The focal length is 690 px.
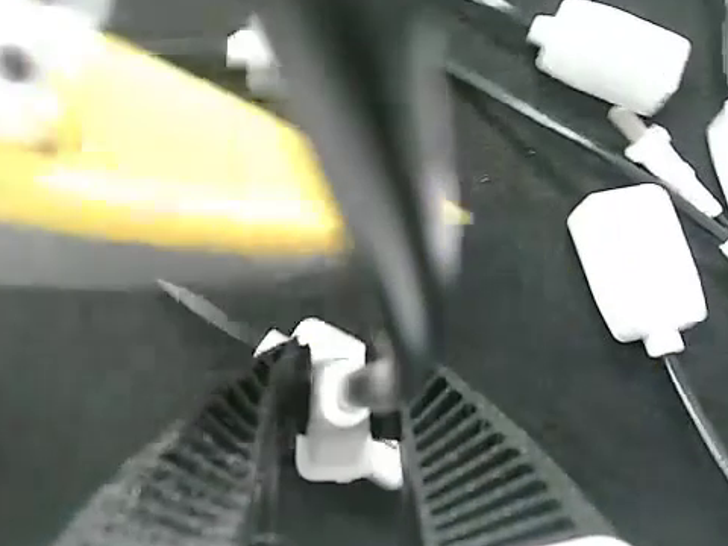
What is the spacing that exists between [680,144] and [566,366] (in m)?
0.11

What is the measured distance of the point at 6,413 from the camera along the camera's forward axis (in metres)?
0.21

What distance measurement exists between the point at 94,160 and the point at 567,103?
0.23 metres

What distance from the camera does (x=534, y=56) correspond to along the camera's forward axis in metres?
0.28

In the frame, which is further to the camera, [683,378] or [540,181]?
[540,181]

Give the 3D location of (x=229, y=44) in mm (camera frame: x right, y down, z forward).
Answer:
(-53, -90, 272)

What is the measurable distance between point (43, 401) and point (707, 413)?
0.696 ft

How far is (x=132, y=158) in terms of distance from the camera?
0.278 ft

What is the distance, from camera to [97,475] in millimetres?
208

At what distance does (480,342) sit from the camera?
231 millimetres

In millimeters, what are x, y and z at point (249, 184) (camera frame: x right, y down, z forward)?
(-16, -12, 95)

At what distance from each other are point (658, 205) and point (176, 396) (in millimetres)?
173

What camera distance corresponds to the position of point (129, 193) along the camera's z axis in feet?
0.27

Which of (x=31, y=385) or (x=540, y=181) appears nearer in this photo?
(x=31, y=385)

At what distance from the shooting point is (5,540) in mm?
200

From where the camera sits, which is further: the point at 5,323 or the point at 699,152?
the point at 699,152

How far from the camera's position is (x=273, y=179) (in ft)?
0.32

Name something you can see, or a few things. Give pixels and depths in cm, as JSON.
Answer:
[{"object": "white socket", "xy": [334, 440], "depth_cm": 12.7}]
